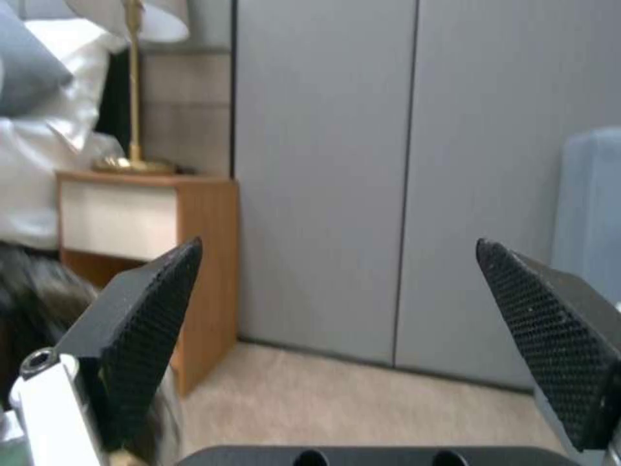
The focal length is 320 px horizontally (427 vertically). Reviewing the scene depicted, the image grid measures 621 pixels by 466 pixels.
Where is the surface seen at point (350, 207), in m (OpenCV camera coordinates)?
(0.122, -0.056, 0.963)

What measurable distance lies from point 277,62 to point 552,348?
38.73 inches

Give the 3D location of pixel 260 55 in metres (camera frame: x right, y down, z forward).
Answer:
(-0.158, -0.410, 0.974)

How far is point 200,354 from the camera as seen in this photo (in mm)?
875

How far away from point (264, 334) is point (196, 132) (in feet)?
1.853

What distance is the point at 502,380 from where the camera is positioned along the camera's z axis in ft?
3.007

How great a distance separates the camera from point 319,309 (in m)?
1.034

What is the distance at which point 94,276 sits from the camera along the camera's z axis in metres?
0.909

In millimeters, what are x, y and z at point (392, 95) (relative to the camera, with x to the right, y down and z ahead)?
(233, -292, 893)

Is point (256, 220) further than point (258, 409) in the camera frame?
Yes

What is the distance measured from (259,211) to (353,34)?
1.628 feet

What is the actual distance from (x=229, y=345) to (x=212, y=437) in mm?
346

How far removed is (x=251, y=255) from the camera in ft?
3.505

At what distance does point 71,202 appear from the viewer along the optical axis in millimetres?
817

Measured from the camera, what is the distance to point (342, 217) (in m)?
0.975

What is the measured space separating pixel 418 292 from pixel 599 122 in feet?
1.805

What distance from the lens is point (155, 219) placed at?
0.768m

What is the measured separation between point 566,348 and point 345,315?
948mm

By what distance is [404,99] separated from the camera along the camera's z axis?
88.7 cm
